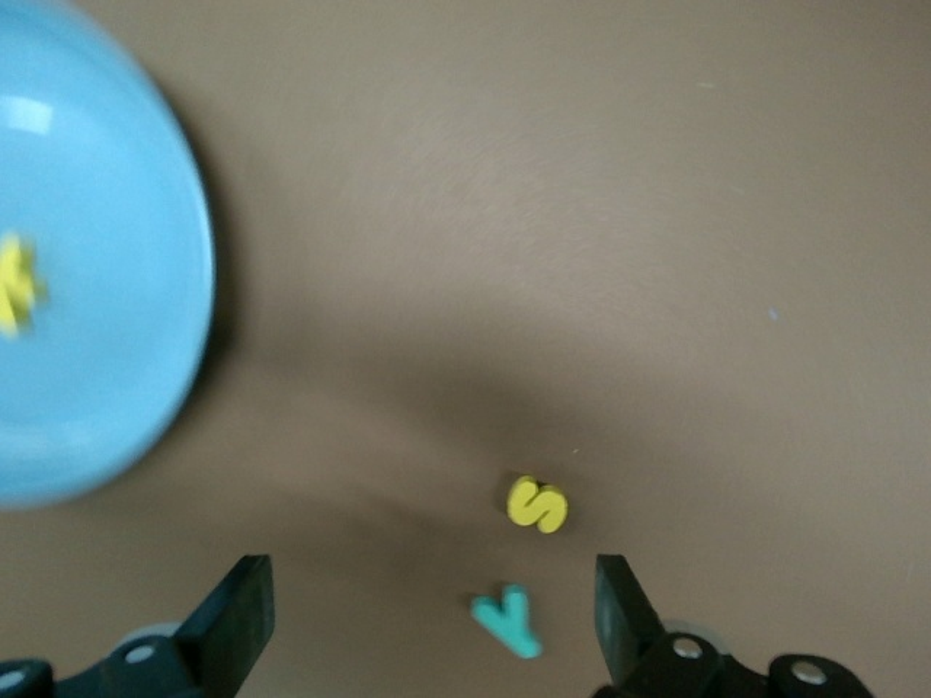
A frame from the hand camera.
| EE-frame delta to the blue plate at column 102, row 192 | left 5.5 inches; up 4.8 inches; forward 2.9 inches |
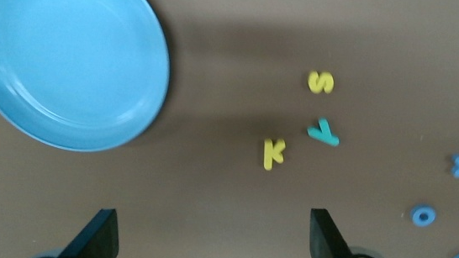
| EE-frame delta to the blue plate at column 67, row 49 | left 6.2 inches; up 3.6 inches; forward 6.7 inches |
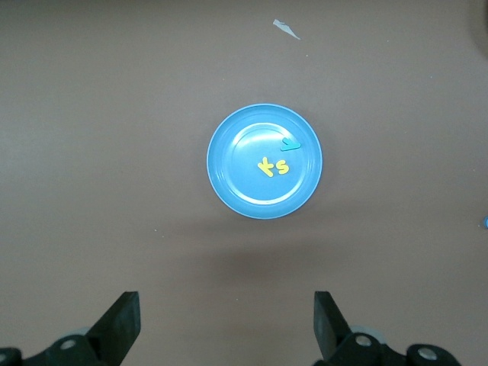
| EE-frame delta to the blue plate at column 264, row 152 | right 1.7 inches; up 3.5 inches; forward 14.4 inches |
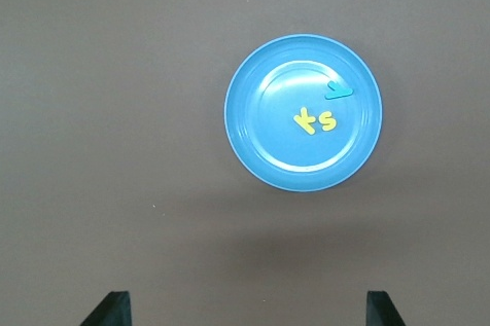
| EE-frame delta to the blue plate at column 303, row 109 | right 1.8 inches; up 3.3 inches; forward 14.2 inches |
